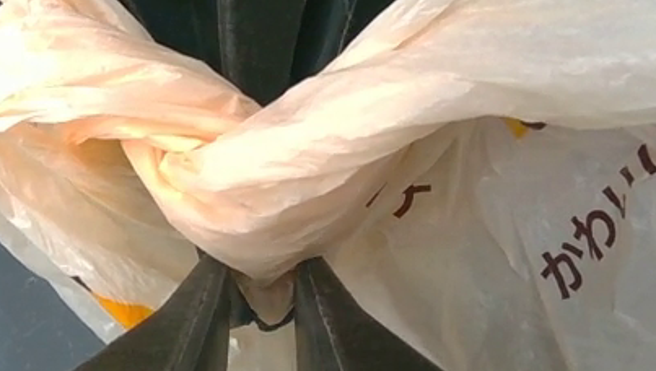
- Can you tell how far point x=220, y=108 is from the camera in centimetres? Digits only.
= 12.5
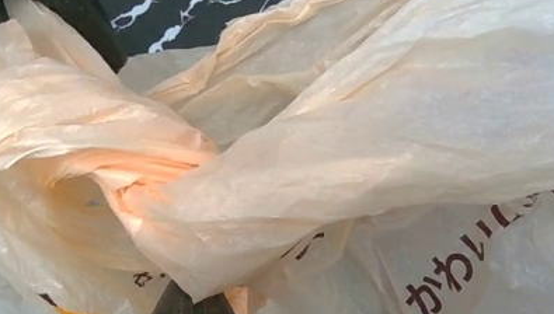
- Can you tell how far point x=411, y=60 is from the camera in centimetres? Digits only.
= 12.1
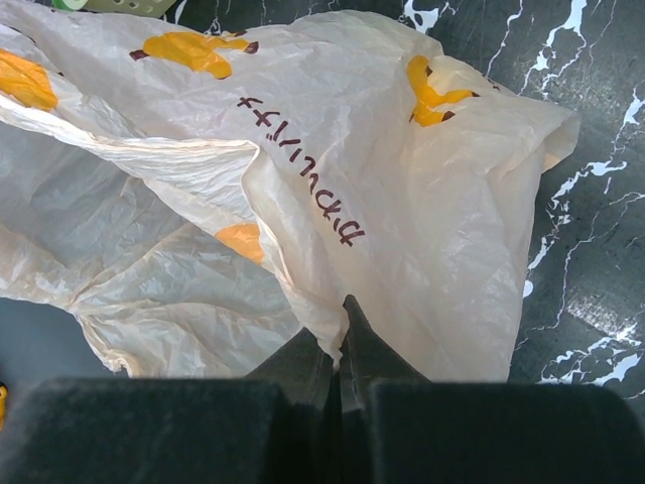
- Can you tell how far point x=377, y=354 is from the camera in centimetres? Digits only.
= 9.2
